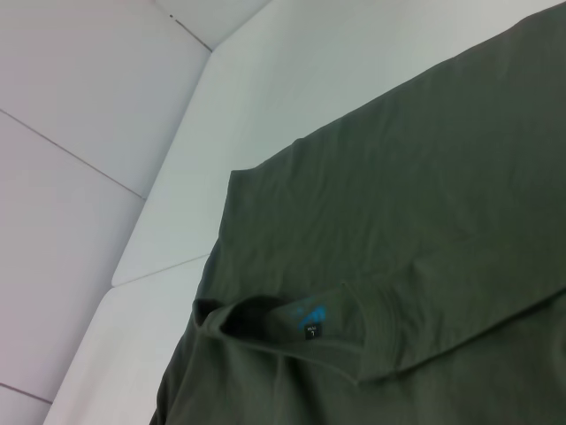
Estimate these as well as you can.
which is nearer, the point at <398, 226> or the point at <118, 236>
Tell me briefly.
Should be the point at <398, 226>.
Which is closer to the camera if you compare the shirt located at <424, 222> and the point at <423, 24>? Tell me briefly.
It looks like the shirt located at <424, 222> is nearer.
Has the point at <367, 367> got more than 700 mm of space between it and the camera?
No.
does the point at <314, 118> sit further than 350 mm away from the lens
Yes.
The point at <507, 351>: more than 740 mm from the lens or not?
No.
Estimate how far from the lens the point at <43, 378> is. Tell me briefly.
The point at <43, 378> sits about 853 mm away.
